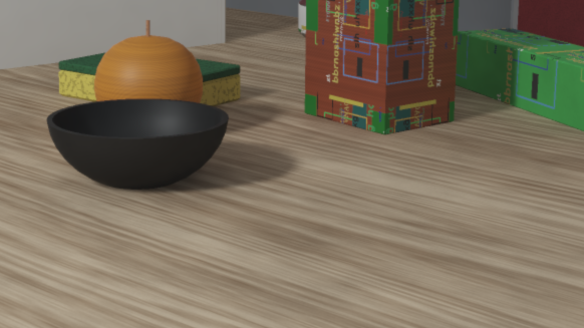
the spot at pixel (308, 13) → the box at (382, 20) length: 0.071 m
spatial distance the bowl at (137, 153) to the spot at pixel (332, 116): 0.222 m
3D dist the spot at pixel (84, 84) to the spot at pixel (508, 87): 0.299 m
distance camera to the box at (382, 20): 0.784 m
the bowl at (137, 153) depth from viewpoint: 0.642 m
